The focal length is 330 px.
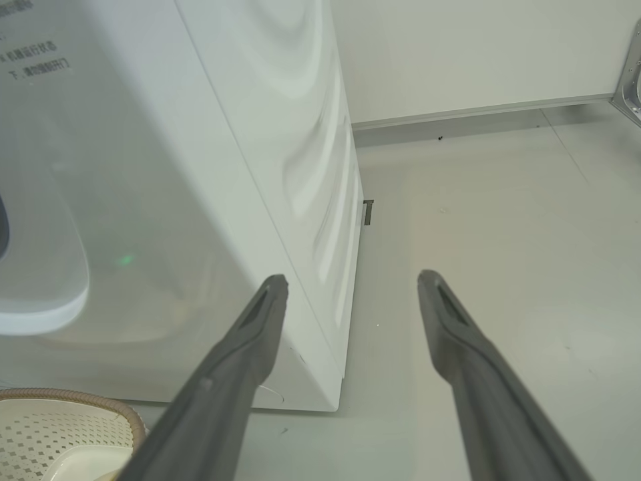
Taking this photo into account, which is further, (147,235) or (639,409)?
(639,409)

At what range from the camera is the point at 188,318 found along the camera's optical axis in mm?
253

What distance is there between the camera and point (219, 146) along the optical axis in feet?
0.583

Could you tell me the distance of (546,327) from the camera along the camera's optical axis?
0.397 meters

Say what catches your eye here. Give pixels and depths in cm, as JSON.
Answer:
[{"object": "washing machine", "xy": [195, 166], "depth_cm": 15.9}]

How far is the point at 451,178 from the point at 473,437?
25.10 inches

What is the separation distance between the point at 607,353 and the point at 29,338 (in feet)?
2.055

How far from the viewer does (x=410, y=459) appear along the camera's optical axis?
0.346 m

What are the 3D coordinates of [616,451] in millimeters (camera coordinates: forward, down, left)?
(293, 213, -296)

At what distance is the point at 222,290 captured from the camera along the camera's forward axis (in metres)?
0.218

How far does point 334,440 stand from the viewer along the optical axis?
0.382 meters

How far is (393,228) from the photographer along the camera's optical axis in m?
0.585

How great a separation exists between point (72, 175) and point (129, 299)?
110 millimetres

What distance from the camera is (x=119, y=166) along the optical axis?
0.510ft

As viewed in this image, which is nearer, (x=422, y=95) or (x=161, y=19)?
(x=161, y=19)

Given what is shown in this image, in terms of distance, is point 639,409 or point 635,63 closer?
point 639,409

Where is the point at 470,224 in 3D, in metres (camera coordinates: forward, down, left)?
(0.548, -0.028, -0.257)

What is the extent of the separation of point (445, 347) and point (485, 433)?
21mm
